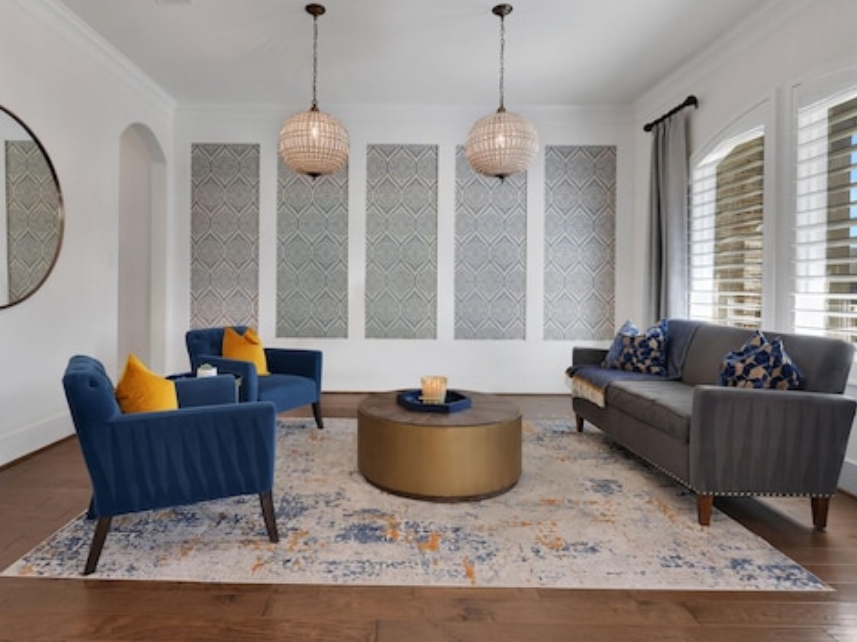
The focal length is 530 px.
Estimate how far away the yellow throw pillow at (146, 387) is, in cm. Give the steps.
Edge pixels: (115, 390), (176, 390)
Actual size ≈ 27.4 cm
Size in pixels = 176 − 115 = 61 px
Depth = focal length × actual size ÷ size in pixels = 530 × 27.4 ÷ 61 = 238.1 cm
